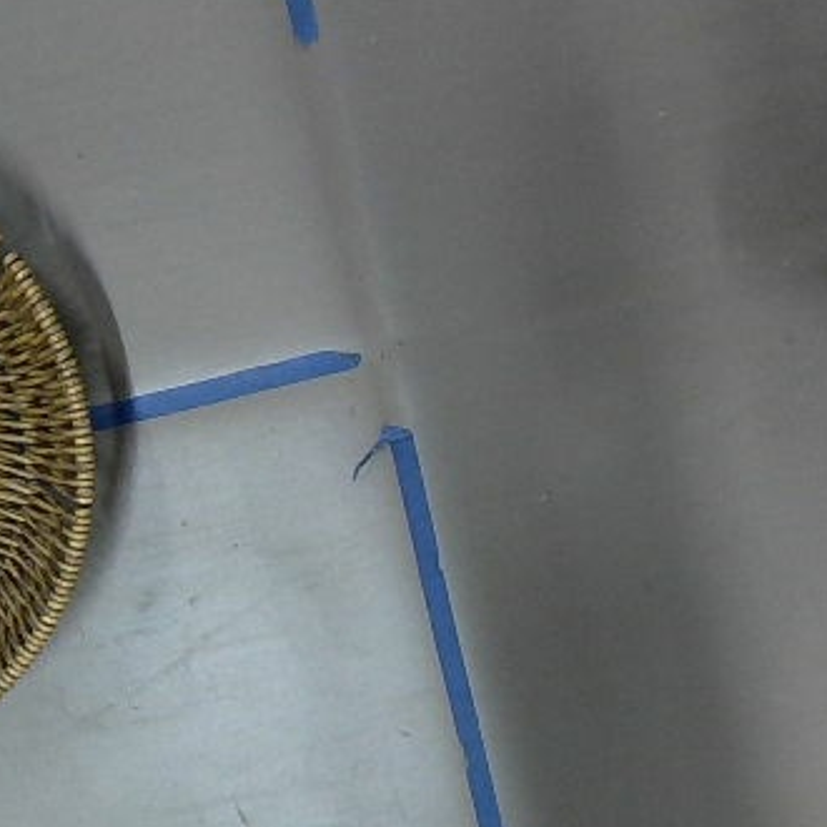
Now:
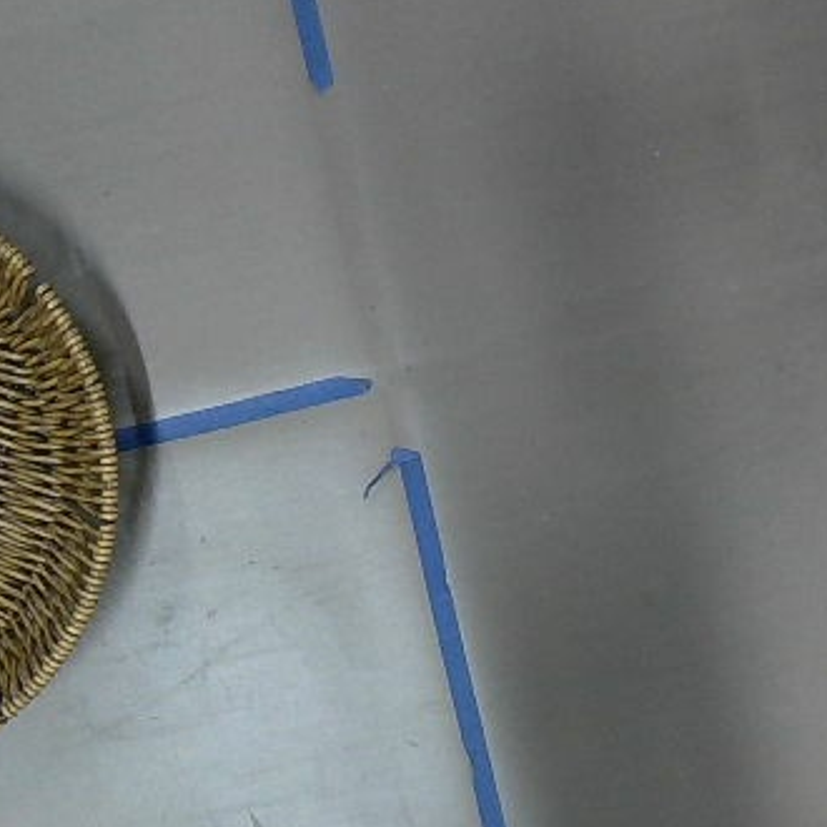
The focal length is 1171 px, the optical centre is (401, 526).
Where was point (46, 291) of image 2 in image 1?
[15, 261]
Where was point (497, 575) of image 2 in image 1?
[492, 558]
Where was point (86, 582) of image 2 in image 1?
[61, 569]
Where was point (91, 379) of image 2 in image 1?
[64, 355]
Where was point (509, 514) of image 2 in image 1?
[506, 496]
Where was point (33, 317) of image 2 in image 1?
[2, 287]
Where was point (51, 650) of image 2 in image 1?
[25, 639]
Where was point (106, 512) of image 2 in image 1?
[81, 495]
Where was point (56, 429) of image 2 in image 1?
[28, 407]
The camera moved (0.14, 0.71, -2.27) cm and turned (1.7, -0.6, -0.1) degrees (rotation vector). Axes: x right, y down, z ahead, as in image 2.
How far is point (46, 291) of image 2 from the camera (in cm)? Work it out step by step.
Match in image 1: (15, 261)
Lens distortion: small
Without the rotation = (15, 261) rotated by (-1.7, 0.6, 0.1) degrees = (31, 297)
Parallax in x = 31 - 46 = -15 px
Pixels from centre = 31 - 401 = -370 px
Depth = (focal length * move right - pixels from centre * move ahead) / parallax = (1171 * 0.14 - (-370) * (-2.27)) / (-15) = (163.94 - 839.9) / (-15) = -675.96 / (-15) = 45.1 cm
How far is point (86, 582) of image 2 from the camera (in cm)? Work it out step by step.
Match in image 1: (61, 569)
Lens distortion: small
Without the rotation = (61, 569) rotated by (-1.7, 0.6, 0.1) degrees = (74, 603)
Parallax in y = 603 - 582 = 21 px
Pixels from centre = 603 - 526 = 77 px
Depth = (focal length * move down - pixels from centre * move ahead) / parallax = (1171 * 0.71 - 77 * (-2.27)) / 21 = (831.41 - (-174.79)) / 21 = 1006.2 / 21 = 47.9 cm
